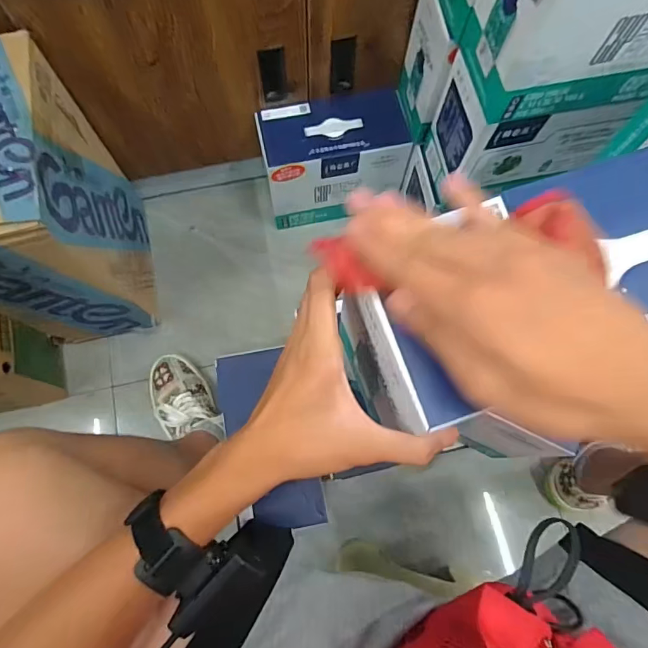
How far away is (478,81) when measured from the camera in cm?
57.6

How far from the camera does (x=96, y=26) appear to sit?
2.029ft

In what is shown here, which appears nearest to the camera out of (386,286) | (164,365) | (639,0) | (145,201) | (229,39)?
(386,286)

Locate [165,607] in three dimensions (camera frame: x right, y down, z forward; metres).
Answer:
(-0.128, 0.228, 0.348)

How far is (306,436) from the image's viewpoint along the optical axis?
0.300 metres

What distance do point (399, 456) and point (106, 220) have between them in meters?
0.664

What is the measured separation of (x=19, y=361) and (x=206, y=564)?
61.1cm

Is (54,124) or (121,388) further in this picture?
(121,388)

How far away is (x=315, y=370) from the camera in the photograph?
0.960ft

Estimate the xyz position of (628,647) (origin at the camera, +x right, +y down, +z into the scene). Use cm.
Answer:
(26.9, 28.6, 38.9)

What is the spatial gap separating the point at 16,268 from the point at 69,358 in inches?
12.11

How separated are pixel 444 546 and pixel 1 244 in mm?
813

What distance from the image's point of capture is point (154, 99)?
2.428 feet

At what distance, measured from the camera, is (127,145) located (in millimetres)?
818

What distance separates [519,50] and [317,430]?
450 mm

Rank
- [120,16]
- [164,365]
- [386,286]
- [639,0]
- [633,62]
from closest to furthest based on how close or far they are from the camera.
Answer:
[386,286], [639,0], [633,62], [120,16], [164,365]

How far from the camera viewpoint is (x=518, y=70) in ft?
1.633

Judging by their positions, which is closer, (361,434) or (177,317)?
(361,434)

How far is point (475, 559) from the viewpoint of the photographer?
0.793 metres

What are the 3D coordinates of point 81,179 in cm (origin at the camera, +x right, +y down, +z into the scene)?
(-36.5, -21.5, 67.3)

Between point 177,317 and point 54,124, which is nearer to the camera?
point 54,124

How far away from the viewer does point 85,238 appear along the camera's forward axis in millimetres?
648

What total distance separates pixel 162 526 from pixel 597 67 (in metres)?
0.628
